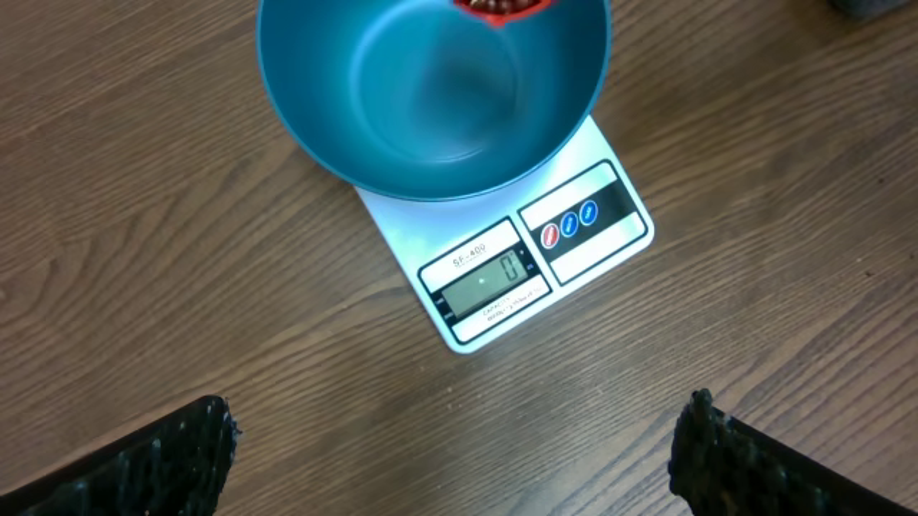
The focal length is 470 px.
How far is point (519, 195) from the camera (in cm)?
29.1
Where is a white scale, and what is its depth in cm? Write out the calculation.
Pixel: (502, 250)
Edge pixels: (407, 275), (615, 156)
Apparent size = sqrt((615 - 407)^2 + (275 - 156)^2) = 240 px
Real size: about 15.1 cm
Depth = focal length * real size / apparent size = 470 * 15.1 / 240 = 29.6 cm
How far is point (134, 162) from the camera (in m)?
0.32
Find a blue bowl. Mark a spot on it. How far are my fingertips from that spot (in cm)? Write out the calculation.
Where the fingertips would meet: pixel (456, 423), depth: about 9.5 cm
Blue bowl: pixel (432, 102), depth: about 28.1 cm
Forward = object depth - fingertip depth = 28.1 - 9.5 = 18.6 cm
Right of the fingertips: about -1.6 cm
Down from the fingertips: about -12.8 cm
Distance = sqrt(forward^2 + right^2 + down^2) = sqrt(18.6^2 + (-1.6)^2 + (-12.8)^2) = 22.6 cm
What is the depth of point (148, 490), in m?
0.07
